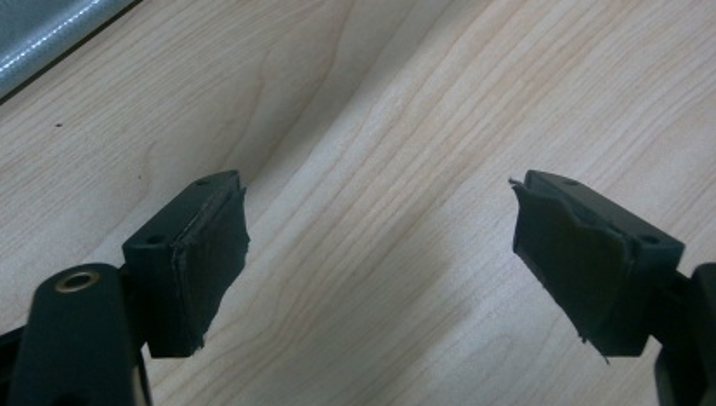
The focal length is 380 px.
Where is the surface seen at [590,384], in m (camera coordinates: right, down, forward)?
(0.078, 0.061, 0.125)

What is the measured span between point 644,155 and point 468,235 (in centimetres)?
7.5

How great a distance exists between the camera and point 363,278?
128 millimetres

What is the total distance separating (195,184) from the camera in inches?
3.66

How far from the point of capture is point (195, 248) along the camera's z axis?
0.07m

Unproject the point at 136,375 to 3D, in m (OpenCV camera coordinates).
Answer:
(-0.031, 0.024, 0.052)

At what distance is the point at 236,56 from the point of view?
0.14m

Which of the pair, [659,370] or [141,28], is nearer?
[659,370]

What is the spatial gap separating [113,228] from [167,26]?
0.252 feet

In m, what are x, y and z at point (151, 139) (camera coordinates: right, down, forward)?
(-0.073, -0.022, 0.132)

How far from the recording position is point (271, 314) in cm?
12.4

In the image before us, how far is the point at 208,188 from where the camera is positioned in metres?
0.09

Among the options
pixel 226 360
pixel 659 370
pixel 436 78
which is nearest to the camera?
pixel 659 370

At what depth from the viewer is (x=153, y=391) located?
0.386 ft

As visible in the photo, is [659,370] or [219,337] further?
[219,337]

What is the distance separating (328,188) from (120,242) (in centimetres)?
7.3

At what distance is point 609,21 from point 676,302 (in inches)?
5.16

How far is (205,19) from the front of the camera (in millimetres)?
141

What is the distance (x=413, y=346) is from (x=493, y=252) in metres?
0.04

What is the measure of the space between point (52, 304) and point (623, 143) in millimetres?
174

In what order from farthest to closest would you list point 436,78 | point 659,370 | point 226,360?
point 436,78
point 226,360
point 659,370

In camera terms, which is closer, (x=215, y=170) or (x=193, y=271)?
(x=193, y=271)

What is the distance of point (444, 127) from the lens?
139mm
